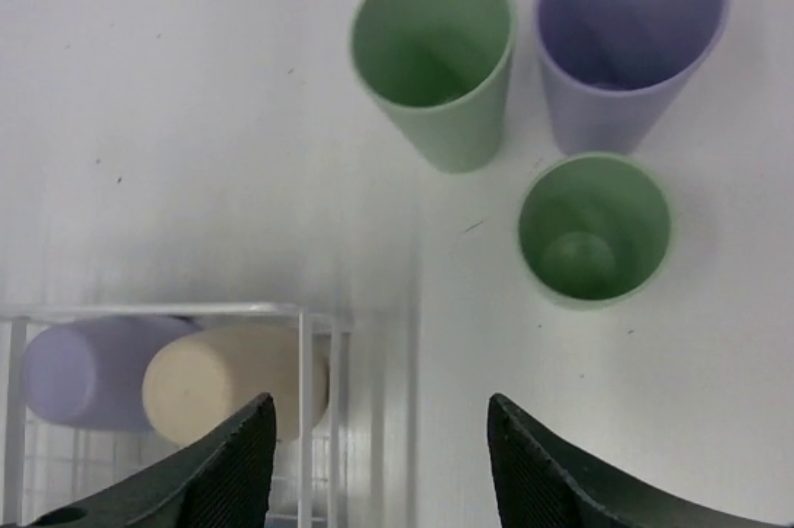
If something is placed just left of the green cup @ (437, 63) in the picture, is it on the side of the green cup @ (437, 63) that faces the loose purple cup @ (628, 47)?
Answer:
no
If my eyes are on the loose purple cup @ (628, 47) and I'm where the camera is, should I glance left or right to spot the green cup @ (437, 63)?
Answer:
left
